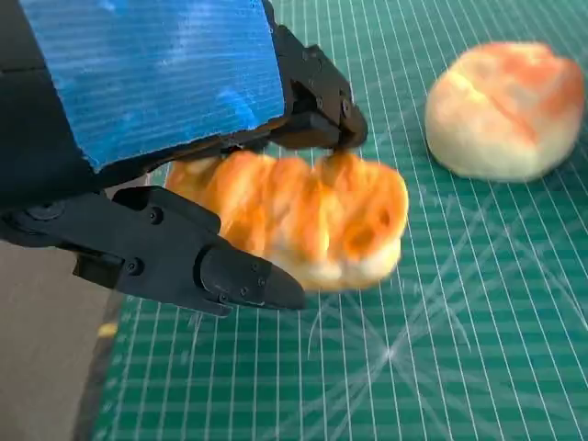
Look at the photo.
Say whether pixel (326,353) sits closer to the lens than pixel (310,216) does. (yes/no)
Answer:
no
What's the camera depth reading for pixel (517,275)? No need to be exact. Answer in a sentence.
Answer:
Pixel (517,275) appears at a camera distance of 7 inches.
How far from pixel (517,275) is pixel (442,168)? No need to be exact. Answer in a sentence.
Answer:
The distance from pixel (442,168) to pixel (517,275) is 3 inches.
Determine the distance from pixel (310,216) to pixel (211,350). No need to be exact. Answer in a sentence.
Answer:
Taking depth into account, pixel (310,216) and pixel (211,350) are 3 inches apart.
